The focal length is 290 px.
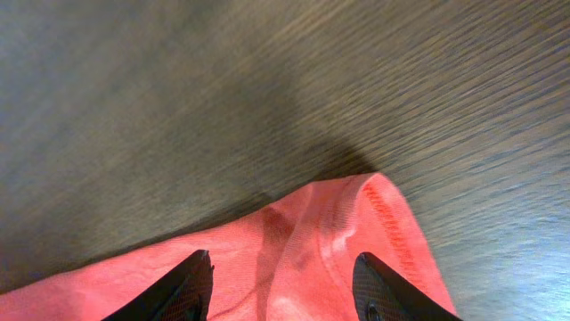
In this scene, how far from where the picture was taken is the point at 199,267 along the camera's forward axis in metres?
0.08

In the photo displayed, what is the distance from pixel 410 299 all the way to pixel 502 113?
98mm

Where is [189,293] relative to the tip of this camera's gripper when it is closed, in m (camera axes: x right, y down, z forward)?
(-0.024, 0.000, -0.021)

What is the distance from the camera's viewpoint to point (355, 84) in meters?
0.14

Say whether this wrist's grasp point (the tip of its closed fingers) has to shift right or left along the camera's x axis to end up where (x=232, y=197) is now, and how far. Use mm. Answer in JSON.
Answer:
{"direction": "left", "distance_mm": 28}

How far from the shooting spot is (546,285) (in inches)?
4.64

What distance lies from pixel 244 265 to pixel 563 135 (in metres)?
0.15

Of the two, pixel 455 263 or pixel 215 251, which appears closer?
pixel 455 263

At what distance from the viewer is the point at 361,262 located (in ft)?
0.29

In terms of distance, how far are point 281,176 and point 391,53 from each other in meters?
0.08

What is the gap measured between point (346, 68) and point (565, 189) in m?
0.10

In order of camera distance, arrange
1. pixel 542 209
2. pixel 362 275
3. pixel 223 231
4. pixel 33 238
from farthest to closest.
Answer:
pixel 33 238, pixel 223 231, pixel 542 209, pixel 362 275

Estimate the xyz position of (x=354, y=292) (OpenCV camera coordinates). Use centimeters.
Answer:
(2.4, 4.3, 9.5)

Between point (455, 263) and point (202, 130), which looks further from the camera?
point (202, 130)

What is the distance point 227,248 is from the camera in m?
0.16

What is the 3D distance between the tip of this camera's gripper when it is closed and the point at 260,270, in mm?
67

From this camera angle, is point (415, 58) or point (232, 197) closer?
point (415, 58)

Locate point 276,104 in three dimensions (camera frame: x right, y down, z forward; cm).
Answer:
(-0.3, -2.8, 14.8)

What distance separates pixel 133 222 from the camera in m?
0.18

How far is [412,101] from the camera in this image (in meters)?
0.13

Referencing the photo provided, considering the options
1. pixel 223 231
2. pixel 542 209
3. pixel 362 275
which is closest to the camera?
pixel 362 275

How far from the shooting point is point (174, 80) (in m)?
0.17

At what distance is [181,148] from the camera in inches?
6.61

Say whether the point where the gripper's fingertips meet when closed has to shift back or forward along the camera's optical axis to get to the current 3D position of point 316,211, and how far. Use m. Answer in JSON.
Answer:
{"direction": "forward", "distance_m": 0.025}

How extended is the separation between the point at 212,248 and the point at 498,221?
0.457 feet

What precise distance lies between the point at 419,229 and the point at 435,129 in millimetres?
45

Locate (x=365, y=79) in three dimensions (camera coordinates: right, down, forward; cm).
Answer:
(3.9, -3.7, 13.4)
